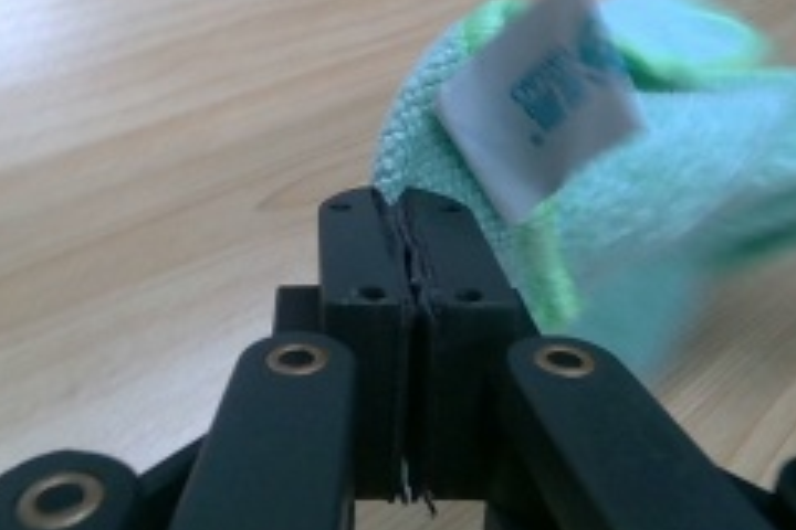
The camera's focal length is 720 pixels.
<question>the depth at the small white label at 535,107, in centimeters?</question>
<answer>Maybe 10.7 cm.</answer>
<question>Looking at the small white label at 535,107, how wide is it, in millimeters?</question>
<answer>My estimate is 27 mm.</answer>
